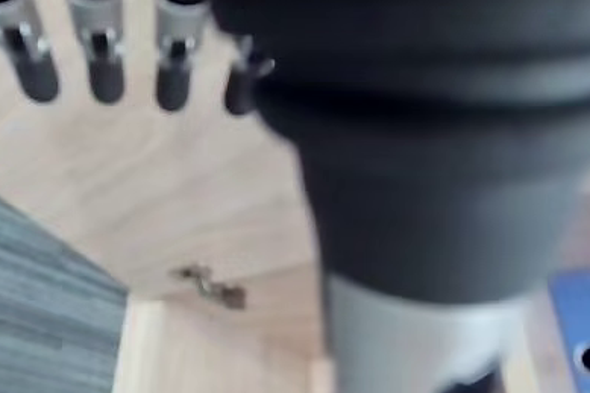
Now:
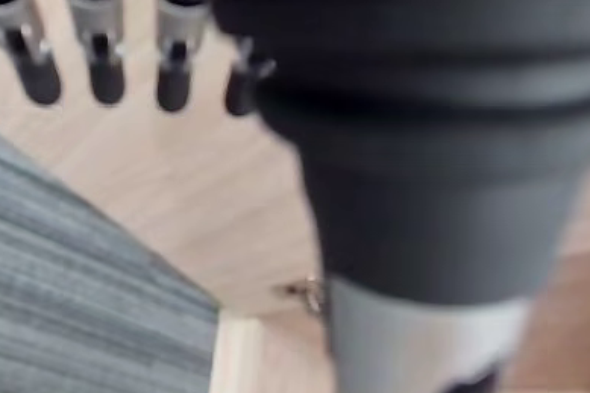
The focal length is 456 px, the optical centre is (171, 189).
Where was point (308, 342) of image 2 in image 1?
[207, 321]
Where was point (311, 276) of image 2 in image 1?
[202, 260]
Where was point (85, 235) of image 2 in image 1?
out of view
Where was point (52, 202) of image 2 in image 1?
out of view
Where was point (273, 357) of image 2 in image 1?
[173, 333]
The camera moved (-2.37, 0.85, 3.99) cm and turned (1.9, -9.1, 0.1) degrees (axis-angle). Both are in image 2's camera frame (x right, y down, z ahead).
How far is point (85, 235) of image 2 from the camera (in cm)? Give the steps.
In image 1: out of view, so can't triangulate
Depth by eye ≈ 52.3 cm
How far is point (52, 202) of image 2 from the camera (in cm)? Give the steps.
In image 1: out of view, so can't triangulate
Depth by eye ≈ 51.2 cm
